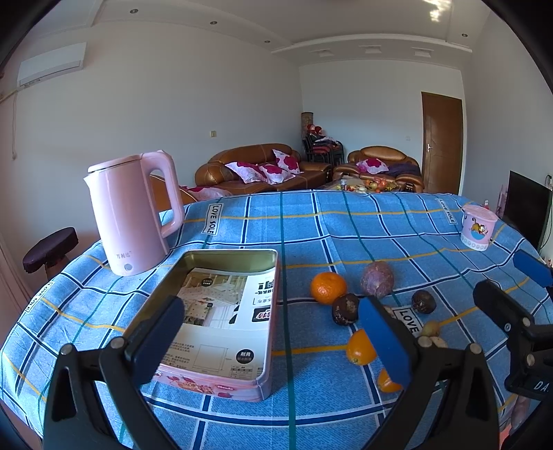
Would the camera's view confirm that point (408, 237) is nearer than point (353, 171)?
Yes

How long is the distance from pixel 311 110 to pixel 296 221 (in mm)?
4533

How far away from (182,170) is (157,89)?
1.094 meters

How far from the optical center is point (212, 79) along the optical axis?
225.2 cm

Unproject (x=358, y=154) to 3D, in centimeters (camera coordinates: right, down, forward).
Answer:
(163.2, -152.5, 348.7)

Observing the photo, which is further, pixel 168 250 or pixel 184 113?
pixel 184 113

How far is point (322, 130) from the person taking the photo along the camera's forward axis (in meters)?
4.027

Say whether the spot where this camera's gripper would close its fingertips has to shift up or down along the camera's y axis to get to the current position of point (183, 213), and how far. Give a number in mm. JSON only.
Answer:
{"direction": "up", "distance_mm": 79}

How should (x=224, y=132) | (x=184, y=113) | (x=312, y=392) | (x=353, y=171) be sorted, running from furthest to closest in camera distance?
1. (x=353, y=171)
2. (x=224, y=132)
3. (x=184, y=113)
4. (x=312, y=392)

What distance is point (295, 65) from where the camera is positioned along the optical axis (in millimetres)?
3546

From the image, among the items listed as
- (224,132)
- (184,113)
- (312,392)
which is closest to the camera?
(312,392)

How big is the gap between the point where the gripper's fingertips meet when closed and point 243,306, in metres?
0.150

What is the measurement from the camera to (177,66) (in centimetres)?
178.7

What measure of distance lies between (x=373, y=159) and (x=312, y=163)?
1.086 meters

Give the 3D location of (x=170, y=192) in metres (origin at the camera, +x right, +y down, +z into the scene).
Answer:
(-0.189, -0.083, 0.361)

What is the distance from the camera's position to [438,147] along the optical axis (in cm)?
285.9

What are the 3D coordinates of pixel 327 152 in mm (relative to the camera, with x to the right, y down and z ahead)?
(1069, -1571, 3655)

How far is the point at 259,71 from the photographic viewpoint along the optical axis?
283.7cm

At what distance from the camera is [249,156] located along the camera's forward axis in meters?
2.787

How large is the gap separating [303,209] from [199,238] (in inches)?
9.35

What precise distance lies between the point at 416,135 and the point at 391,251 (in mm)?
4217

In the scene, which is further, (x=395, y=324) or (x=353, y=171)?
(x=353, y=171)

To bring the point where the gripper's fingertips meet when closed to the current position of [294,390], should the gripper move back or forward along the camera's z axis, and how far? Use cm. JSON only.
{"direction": "forward", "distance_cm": 2.6}

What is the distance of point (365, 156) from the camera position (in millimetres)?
3394

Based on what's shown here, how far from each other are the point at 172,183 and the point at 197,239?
0.129 metres

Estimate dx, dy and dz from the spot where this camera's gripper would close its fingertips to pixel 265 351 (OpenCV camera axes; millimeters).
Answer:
(-3, 59, 24)

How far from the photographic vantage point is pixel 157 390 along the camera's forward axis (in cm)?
14.9
